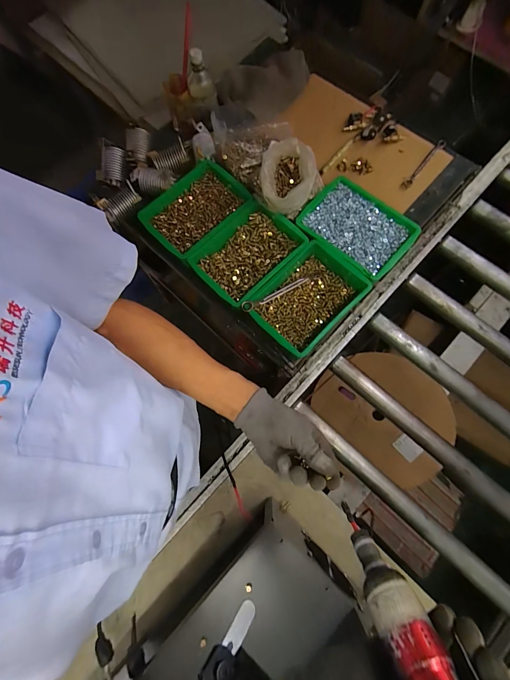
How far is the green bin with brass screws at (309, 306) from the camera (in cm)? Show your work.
Edge pixels: (342, 262), (270, 336)
Physical span across the view ≈ 24.3 cm
Span in pixels = √((342 − 270)² + (336 − 262)²) = 103 px
Focal length ≈ 310 px
Distance = focal length × physical span ÷ span in pixels = 310 × 24.3 ÷ 103 = 73.1 cm
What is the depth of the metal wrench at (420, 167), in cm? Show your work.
Edge pixels: (444, 141), (401, 189)
Physical span across the view ≈ 17.5 cm
Span in pixels = √((444 − 401)² + (189 − 141)²) = 64 px
Distance = focal length × physical span ÷ span in pixels = 310 × 17.5 ÷ 64 = 84.8 cm
